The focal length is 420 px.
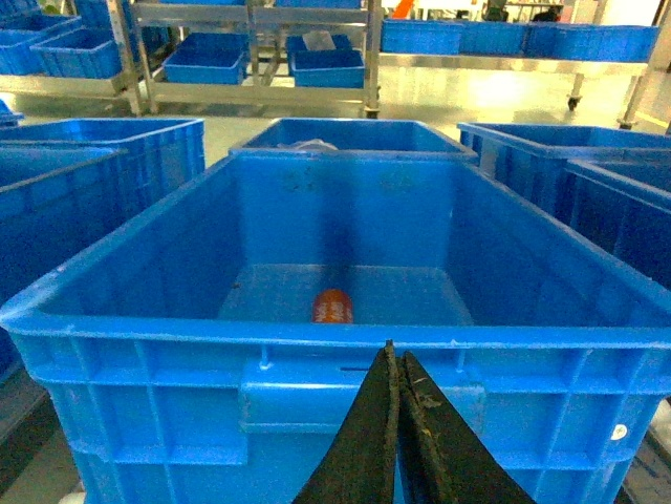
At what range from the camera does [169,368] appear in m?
0.18

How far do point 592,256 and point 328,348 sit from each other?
0.19m

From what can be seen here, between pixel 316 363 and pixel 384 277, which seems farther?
pixel 384 277

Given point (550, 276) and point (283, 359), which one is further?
point (550, 276)

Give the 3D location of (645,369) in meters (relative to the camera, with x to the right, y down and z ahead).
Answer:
(0.136, 0.049, 0.188)

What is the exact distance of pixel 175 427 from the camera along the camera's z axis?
20.0cm

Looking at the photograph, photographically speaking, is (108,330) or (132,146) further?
(132,146)

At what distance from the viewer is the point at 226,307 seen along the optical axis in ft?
1.68

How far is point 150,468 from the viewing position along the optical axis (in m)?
0.21

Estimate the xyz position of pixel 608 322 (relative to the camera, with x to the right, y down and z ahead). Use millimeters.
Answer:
(158, 37, 248)

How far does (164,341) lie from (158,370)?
17 millimetres

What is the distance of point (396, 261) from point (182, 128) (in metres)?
0.55

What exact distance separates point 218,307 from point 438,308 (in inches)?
10.46

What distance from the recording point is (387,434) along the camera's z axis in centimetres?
7.0

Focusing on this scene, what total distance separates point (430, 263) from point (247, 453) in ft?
1.49

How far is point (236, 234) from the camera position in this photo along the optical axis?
562 mm

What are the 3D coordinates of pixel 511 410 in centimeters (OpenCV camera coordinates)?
(7.9, 7.0, 19.7)

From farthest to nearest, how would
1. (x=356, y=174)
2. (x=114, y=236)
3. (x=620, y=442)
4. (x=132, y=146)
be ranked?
(x=132, y=146)
(x=356, y=174)
(x=114, y=236)
(x=620, y=442)

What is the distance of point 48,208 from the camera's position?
17.00 inches

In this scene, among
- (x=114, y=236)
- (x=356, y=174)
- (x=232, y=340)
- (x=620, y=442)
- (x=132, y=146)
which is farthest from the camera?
(x=132, y=146)

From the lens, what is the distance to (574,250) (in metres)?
0.29

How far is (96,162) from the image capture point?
50.4cm

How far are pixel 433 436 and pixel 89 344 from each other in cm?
16.2
